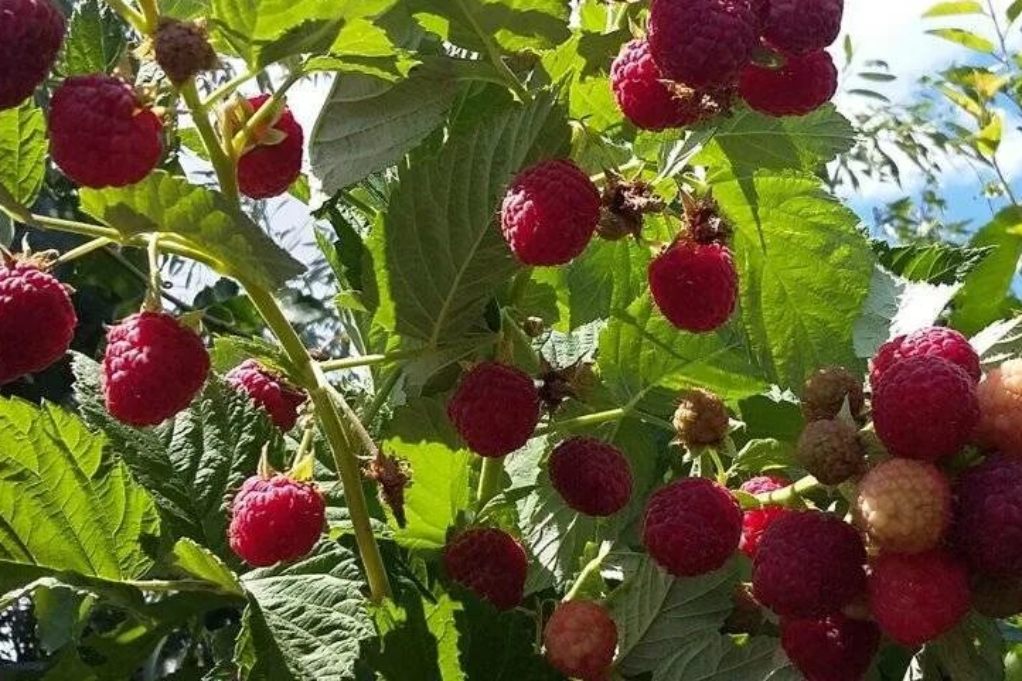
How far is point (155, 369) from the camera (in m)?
0.19
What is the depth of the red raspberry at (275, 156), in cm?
22.1
